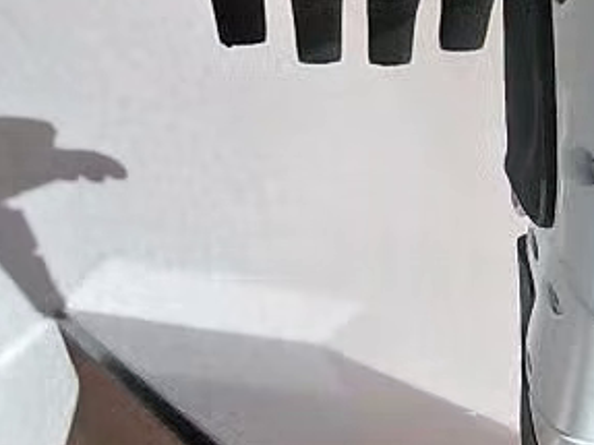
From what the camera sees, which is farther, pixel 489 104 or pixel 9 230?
pixel 489 104

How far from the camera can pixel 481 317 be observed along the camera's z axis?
835 millimetres

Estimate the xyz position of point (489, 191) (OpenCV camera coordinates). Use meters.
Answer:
(0.252, -0.039, 0.868)

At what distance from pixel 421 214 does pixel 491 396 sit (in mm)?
230

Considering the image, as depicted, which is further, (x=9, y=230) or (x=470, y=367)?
(x=470, y=367)

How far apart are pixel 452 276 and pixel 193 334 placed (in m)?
0.33

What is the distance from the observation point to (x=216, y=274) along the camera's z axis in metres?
0.68

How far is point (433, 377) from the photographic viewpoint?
2.594ft

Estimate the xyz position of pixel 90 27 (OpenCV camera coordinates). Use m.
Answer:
(-0.195, -0.183, 0.632)

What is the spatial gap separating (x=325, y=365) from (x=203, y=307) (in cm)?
14.5

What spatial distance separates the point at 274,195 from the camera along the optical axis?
0.71 m

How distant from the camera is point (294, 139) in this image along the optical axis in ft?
2.40

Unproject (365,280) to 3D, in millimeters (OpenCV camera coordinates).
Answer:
(76, 63, 759)

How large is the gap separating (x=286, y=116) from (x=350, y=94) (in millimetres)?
93

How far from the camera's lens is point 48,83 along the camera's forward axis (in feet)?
2.01

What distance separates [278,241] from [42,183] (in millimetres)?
232

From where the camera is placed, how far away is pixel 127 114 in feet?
2.12

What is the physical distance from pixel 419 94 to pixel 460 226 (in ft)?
0.57

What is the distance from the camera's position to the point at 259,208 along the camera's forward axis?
0.70 metres

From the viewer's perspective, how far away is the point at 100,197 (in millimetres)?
628
